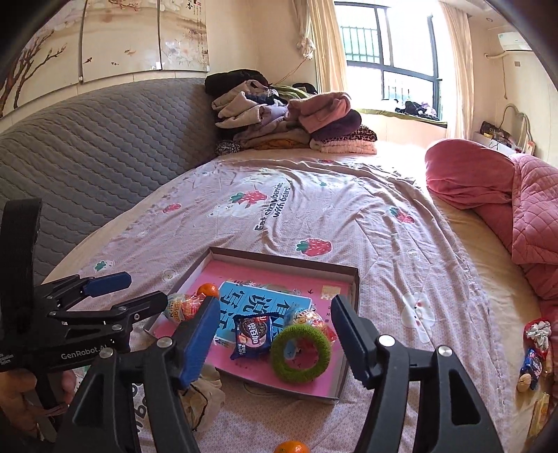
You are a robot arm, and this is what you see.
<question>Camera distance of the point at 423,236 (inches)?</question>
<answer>I'd say 17.1in.</answer>
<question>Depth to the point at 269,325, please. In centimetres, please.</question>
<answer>It's about 28.2cm away.</answer>
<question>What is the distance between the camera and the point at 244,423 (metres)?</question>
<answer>The camera is 0.188m from the point at 244,423.</answer>
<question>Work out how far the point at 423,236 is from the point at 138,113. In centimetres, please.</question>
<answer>Close to 120.9cm.</answer>
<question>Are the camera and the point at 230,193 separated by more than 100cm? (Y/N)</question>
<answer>N</answer>
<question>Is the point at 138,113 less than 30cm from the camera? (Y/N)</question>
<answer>N</answer>
